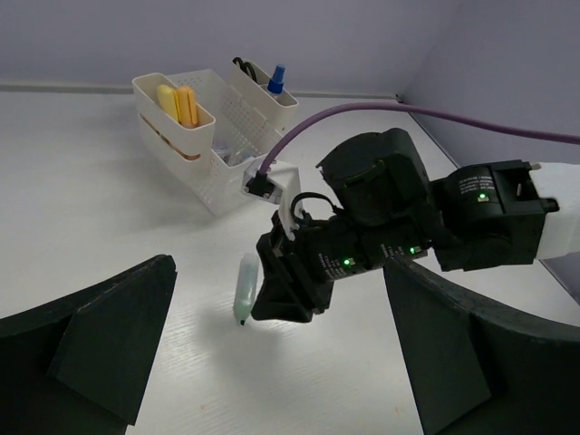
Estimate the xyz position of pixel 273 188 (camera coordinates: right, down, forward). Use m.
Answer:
(-0.017, -0.030, 0.315)

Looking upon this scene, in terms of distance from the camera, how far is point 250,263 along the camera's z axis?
1.608 feet

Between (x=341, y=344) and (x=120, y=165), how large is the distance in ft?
1.334

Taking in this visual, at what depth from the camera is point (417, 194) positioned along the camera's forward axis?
25.7cm

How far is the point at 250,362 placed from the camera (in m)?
0.410

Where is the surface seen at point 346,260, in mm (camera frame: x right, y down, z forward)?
(47, 33, 309)

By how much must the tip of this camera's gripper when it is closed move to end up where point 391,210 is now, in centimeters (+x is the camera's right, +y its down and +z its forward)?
(8.0, -2.5, 11.8)

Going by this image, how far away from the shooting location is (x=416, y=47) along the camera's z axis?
0.910m

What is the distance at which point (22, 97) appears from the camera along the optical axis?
21.32 inches

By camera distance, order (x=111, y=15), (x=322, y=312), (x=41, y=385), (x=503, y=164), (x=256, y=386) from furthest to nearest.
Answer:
(x=111, y=15), (x=256, y=386), (x=322, y=312), (x=503, y=164), (x=41, y=385)

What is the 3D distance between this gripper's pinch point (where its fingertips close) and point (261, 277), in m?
0.346

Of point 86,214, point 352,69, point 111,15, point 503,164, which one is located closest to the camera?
point 503,164

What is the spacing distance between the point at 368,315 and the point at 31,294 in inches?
16.26

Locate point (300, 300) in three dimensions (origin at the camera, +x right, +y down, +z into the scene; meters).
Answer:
(0.008, 0.075, 0.344)

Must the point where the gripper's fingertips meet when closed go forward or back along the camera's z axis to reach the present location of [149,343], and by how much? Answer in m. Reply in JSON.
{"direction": "back", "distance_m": 0.024}

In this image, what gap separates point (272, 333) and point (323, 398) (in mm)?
95

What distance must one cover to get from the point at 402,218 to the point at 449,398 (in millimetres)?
195

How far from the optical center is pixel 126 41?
23.68 inches

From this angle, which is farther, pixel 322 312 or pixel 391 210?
pixel 322 312

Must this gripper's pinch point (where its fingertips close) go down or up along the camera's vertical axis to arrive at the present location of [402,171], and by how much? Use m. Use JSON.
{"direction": "up", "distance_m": 0.052}

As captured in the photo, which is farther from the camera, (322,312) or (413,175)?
(322,312)

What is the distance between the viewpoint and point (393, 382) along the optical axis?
1.491ft

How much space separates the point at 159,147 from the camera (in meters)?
0.477

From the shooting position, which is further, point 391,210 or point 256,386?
point 256,386

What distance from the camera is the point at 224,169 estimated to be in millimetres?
455

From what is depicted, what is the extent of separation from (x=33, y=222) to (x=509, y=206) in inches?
19.72

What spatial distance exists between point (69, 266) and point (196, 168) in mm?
188
